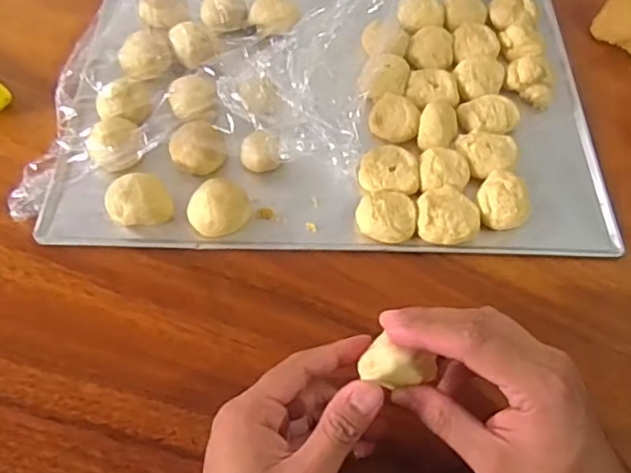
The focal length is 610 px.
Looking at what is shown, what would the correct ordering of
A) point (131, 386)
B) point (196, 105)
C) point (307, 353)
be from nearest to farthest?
1. point (307, 353)
2. point (131, 386)
3. point (196, 105)

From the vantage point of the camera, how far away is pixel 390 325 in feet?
1.087

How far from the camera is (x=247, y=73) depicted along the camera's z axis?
50.9 centimetres

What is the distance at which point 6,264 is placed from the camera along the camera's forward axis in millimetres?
456

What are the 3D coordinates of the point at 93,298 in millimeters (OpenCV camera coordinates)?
(-158, 44, 440)

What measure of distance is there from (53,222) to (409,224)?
0.897 ft

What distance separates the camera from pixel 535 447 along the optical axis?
11.94 inches

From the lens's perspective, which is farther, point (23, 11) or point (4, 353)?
point (23, 11)

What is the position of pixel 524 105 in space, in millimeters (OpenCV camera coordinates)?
(198, -125, 564)

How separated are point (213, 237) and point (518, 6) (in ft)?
1.289

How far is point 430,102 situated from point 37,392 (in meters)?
0.372

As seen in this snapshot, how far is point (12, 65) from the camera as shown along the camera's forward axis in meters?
0.572

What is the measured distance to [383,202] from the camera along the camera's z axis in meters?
0.469

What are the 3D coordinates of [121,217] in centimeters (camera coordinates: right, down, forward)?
(-14.3, -1.4, 45.6)

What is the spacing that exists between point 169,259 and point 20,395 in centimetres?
13.1

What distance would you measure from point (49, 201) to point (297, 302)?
0.209m

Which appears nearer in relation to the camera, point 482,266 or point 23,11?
point 482,266

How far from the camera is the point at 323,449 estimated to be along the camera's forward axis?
30.7cm

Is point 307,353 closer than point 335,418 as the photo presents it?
No

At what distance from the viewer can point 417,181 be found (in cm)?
49.0

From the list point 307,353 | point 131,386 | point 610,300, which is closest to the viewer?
point 307,353

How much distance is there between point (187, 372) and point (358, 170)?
8.15 inches

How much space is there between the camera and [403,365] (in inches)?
13.04
